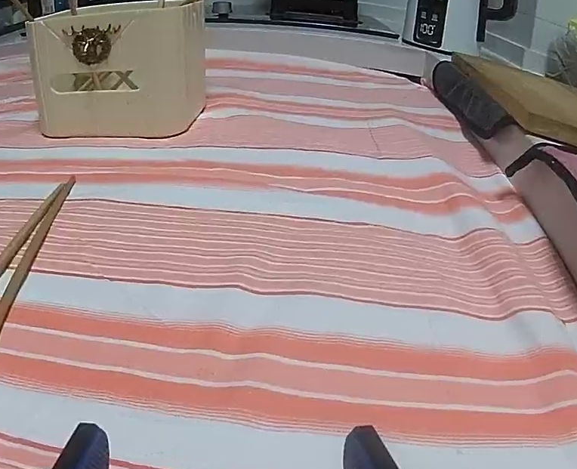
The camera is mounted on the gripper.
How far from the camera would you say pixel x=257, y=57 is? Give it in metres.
0.703 metres from the camera.
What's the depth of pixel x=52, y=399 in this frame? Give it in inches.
The camera is 6.6 inches from pixel x=52, y=399.
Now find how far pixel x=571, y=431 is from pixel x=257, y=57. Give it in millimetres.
~671 millimetres
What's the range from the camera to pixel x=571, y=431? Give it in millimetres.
Close to 167 millimetres.
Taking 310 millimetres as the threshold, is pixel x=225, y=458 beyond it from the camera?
No.
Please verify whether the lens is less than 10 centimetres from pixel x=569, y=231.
No.
